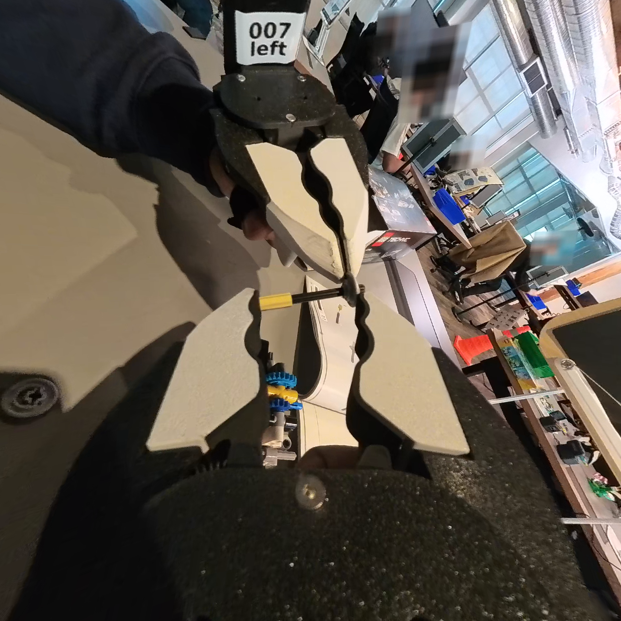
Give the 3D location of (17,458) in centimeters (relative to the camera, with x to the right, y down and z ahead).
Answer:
(-13.6, 6.9, 12.1)

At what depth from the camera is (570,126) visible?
4.98 metres

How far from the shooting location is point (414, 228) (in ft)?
1.43

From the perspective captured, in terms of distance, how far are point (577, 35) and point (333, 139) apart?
625.1 cm

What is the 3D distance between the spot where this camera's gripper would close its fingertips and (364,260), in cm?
31.2

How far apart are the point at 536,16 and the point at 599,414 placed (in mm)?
6584

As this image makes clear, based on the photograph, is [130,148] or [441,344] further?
[441,344]

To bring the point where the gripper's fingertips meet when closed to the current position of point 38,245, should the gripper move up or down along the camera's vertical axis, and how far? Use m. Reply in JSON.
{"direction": "up", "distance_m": 0.033}

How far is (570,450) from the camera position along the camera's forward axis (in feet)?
3.76

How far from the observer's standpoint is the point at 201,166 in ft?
0.72

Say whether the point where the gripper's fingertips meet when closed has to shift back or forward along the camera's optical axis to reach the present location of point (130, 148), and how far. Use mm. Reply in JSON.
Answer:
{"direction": "forward", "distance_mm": 84}

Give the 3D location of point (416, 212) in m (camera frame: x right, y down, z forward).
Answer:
(0.202, -0.187, 0.498)

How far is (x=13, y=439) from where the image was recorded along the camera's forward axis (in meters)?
0.12

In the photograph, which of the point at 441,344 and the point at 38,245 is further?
the point at 441,344

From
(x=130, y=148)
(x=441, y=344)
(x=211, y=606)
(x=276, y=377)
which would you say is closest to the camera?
(x=211, y=606)

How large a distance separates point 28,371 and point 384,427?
0.18 meters

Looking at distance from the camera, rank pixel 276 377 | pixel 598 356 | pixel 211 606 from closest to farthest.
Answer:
pixel 211 606 < pixel 276 377 < pixel 598 356

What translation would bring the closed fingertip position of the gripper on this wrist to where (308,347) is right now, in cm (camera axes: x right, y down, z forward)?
(-0.2, 4.9, 13.6)

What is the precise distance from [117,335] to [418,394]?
0.18 m

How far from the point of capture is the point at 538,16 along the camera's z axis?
391.0 centimetres

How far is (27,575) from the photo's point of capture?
107 mm

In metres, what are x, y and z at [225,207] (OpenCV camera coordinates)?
(-0.097, -0.117, 0.297)

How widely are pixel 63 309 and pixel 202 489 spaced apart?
173 mm

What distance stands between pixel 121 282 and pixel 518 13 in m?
7.55

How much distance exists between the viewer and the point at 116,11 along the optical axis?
185 mm

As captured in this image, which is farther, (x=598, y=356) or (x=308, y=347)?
(x=598, y=356)

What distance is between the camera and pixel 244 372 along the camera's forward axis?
3.13 inches
